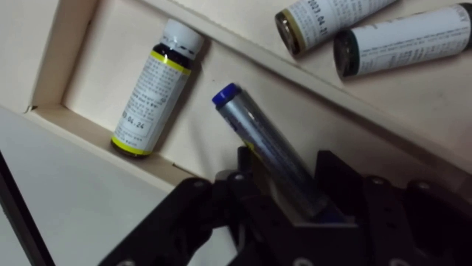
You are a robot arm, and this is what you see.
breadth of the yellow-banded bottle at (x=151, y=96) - 2 centimeters
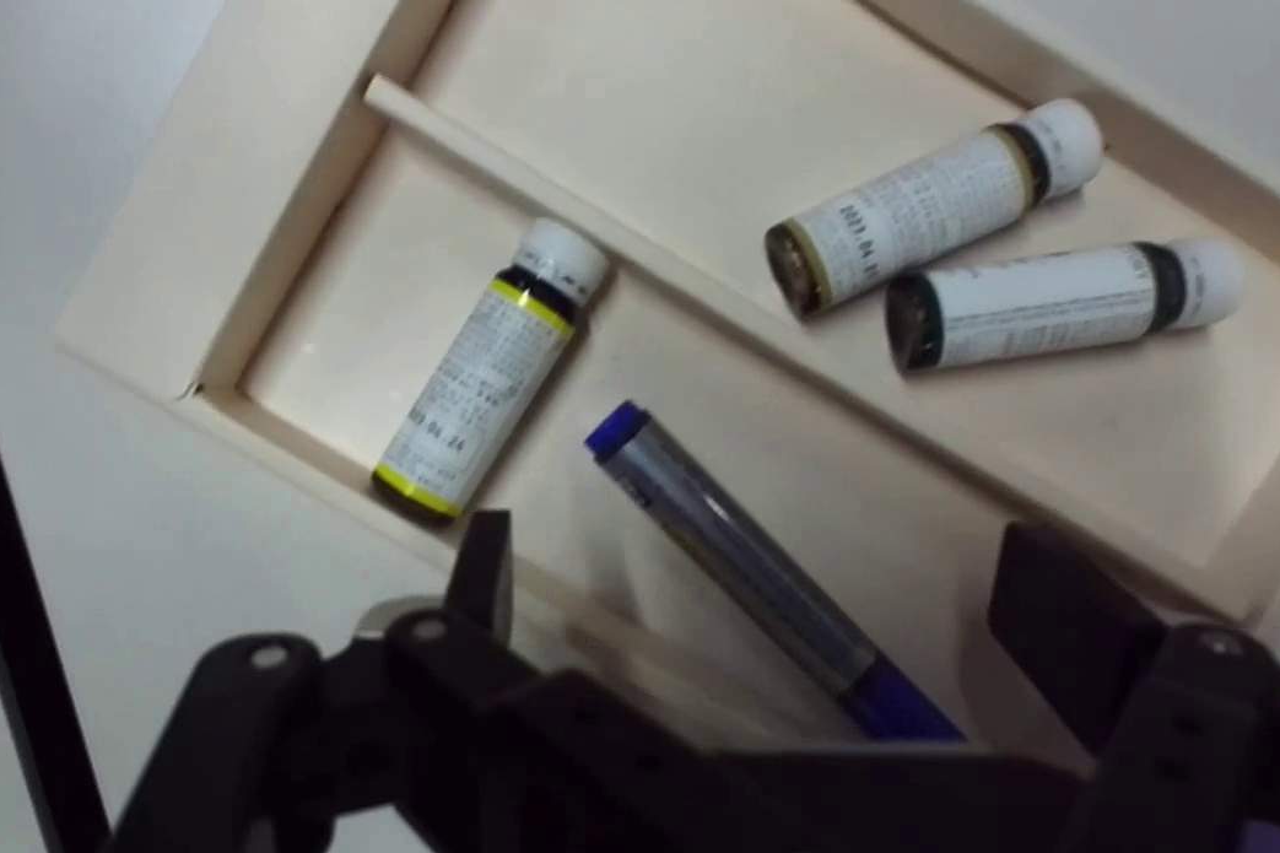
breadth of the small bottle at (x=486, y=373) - 2 centimeters
